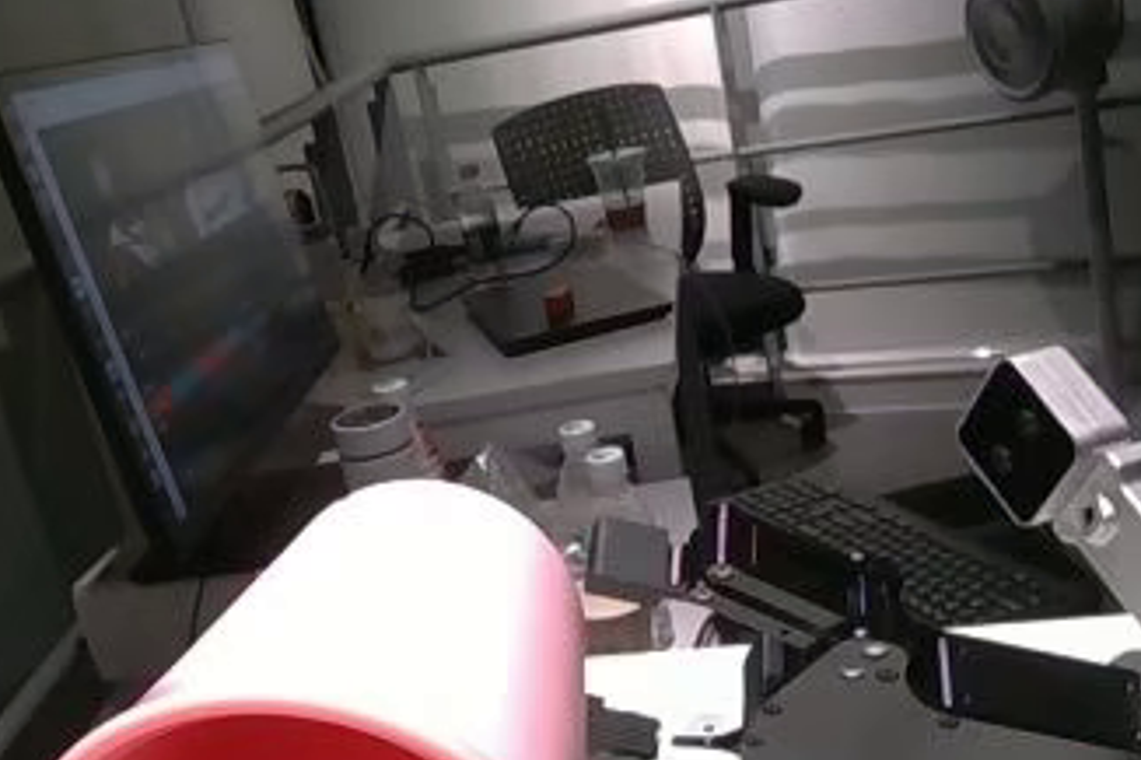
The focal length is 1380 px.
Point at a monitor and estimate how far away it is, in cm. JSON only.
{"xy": [138, 169], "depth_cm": 114.3}
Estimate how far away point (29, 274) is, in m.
1.29
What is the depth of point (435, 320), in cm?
193.4
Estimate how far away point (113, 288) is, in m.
1.02
